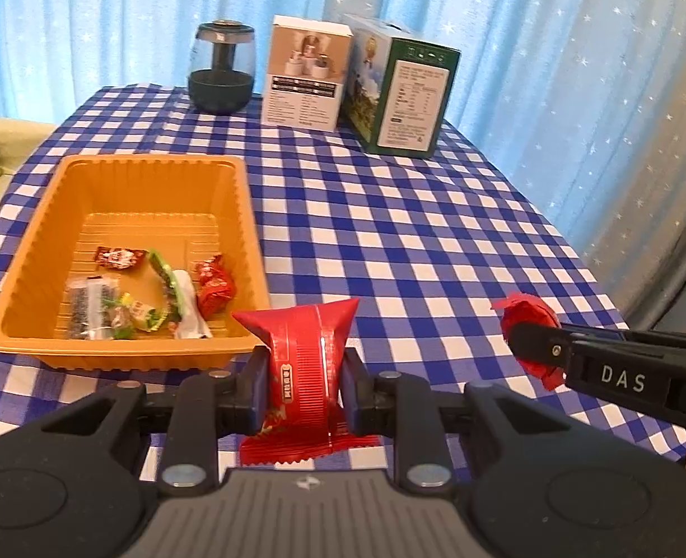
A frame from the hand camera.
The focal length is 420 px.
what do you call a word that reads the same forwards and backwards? a palindrome
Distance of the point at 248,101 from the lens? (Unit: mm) 718
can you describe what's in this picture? a black gripper is over a table with a blue and white checked cloth, with a plastic tray of wrapped snacks, a few boxes and a dark container near some light blue curtains.
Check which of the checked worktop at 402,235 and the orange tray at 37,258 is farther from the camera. checked worktop
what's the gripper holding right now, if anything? it's holding a shiny red snack packet between its fingers.
